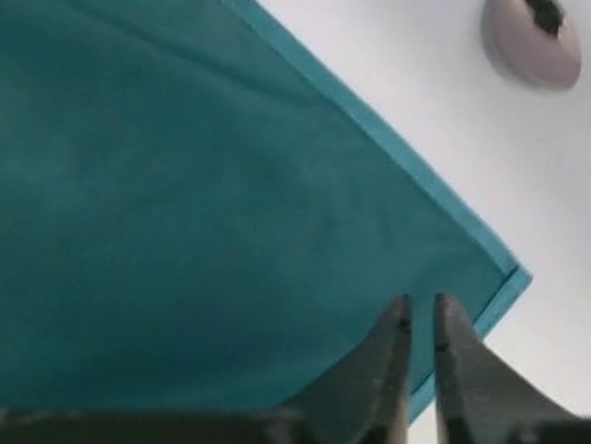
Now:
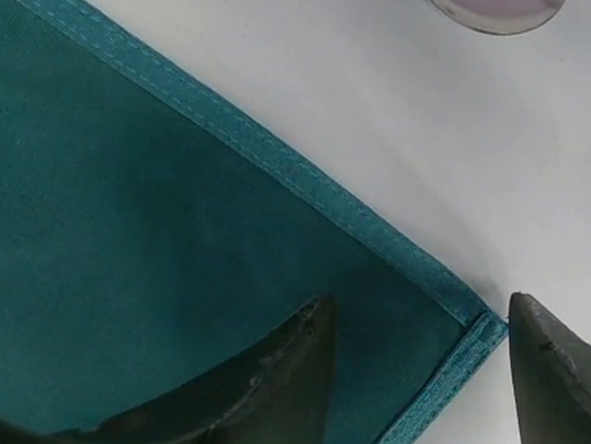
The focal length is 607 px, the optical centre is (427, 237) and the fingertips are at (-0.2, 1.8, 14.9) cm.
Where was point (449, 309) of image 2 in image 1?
[498, 264]
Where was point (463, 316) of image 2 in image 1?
[505, 269]
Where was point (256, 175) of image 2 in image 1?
[394, 171]
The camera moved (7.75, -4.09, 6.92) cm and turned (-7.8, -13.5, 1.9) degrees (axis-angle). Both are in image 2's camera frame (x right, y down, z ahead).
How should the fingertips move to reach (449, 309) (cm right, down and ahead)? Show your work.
In image 1: (498, 264)
Lens distortion: small
Without the rotation = (498, 264) rotated by (7.8, 13.5, -1.9) degrees = (650, 175)
Shift in x = 650 - 449 = 201 px
Pixels from centre = 650 - 427 = 223 px
Depth = (focal length × move right - pixels from centre × move ahead) / shift = (607 × 7.75 - 223 × 6.92) / 201 = (4704.25 - 1543.16) / 201 = 3161.09 / 201 = 15.7 cm
Right of the camera = (x - centre x) × depth / focal length = (449 - 427) × 15.7 / 607 = 0.6 cm
Down from the camera = (y - centre y) × depth / focal length = (309 - 237) × 15.7 / 607 = 1.9 cm
Offset = (right, down, depth) - fingertips = (0.6, 1.9, 15.7) - (-0.2, 1.8, 14.9) = (0.8, 0.1, 0.8) cm
Between the fingers? yes
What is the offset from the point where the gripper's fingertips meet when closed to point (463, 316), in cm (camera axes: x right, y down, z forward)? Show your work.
In image 1: (505, 269)
Lens distortion: small
Without the rotation = (505, 269) rotated by (7.8, 13.5, -1.9) degrees = (658, 180)
Shift in x = 658 - 463 = 195 px
Pixels from centre = 658 - 427 = 231 px
Depth = (focal length × move right - pixels from centre × move ahead) / shift = (607 × 7.75 - 231 × 6.92) / 195 = (4704.25 - 1598.52) / 195 = 3105.73 / 195 = 15.9 cm
Right of the camera = (x - centre x) × depth / focal length = (463 - 427) × 15.9 / 607 = 0.9 cm
Down from the camera = (y - centre y) × depth / focal length = (316 - 237) × 15.9 / 607 = 2.1 cm
Offset = (right, down, depth) - fingertips = (0.9, 2.1, 15.9) - (-0.2, 1.8, 14.9) = (1.1, 0.3, 1.0) cm
Between the fingers? yes
